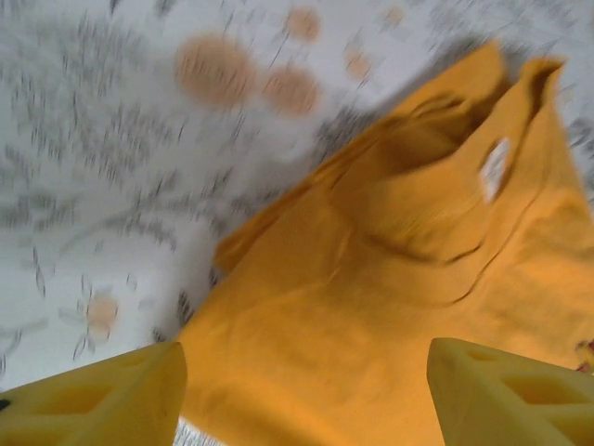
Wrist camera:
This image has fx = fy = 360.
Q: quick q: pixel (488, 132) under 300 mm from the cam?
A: yes
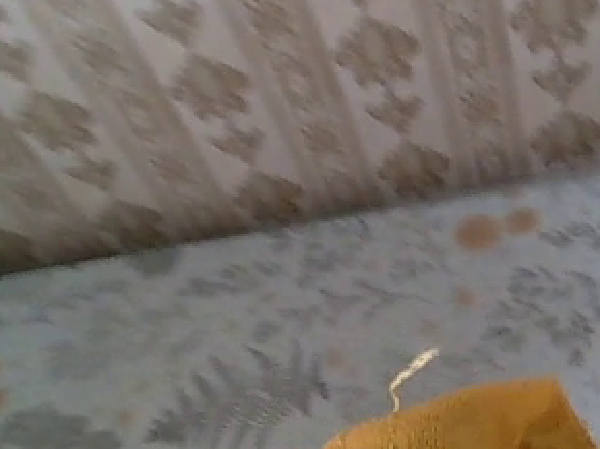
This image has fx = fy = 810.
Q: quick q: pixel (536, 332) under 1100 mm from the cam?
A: yes
